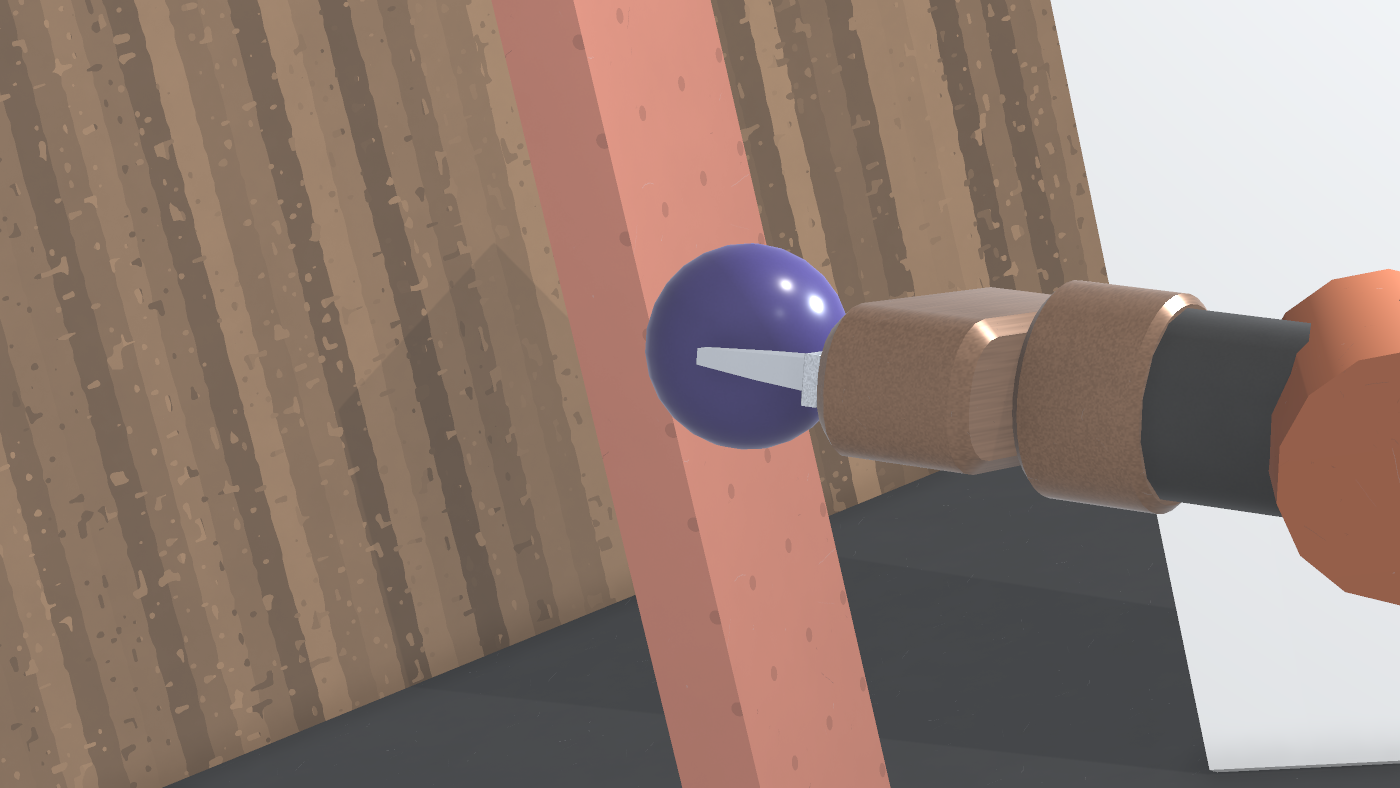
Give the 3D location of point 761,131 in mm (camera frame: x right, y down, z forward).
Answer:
(56, -237, 4165)

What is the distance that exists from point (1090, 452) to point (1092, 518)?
2702 millimetres

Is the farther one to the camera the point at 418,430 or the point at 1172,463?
the point at 418,430

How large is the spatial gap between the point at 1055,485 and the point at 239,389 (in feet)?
8.463

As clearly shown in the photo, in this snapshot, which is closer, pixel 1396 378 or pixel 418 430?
pixel 1396 378

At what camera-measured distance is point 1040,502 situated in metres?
4.163

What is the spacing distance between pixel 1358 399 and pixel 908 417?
140 mm

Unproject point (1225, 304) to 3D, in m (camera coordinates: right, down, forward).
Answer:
(0.381, -0.065, 3.336)

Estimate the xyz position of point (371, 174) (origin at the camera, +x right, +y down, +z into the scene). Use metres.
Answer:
(-0.284, -0.190, 3.979)

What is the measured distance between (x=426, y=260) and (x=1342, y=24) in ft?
3.472

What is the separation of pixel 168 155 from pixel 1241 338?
8.454 feet

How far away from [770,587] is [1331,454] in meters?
0.906

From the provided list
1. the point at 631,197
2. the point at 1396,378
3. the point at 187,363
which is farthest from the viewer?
the point at 187,363

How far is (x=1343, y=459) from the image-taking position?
52.80 inches

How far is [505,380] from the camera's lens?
4073 mm

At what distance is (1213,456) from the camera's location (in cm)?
138.2

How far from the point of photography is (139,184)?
3.874m

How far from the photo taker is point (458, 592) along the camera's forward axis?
13.388 feet

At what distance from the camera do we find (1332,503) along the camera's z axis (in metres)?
1.345

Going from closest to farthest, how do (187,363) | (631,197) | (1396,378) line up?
(1396,378) < (631,197) < (187,363)

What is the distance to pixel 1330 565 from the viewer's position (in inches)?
53.19

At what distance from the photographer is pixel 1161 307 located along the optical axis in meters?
1.401

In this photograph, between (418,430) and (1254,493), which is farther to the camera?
(418,430)
